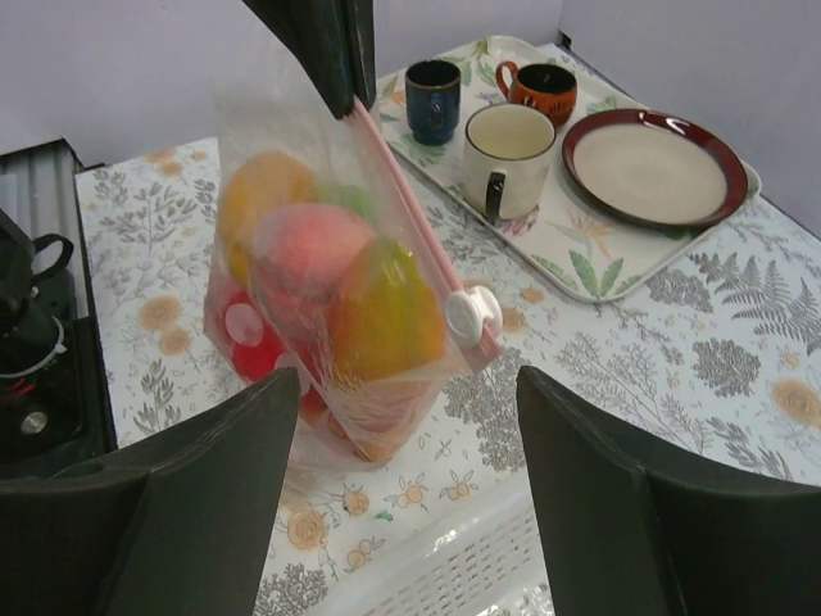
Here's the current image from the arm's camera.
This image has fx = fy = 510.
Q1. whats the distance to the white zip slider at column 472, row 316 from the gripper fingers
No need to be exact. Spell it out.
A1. Twenty-nine millimetres.

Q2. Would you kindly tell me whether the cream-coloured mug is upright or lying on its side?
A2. Upright

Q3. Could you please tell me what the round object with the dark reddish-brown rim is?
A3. A plate

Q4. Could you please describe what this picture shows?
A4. A black gripper holds the pink-edged top of a clear plastic bag of colourful, fruit-like items over a table with a leafy floral pattern, with mugs and a plate on a tray behind it.

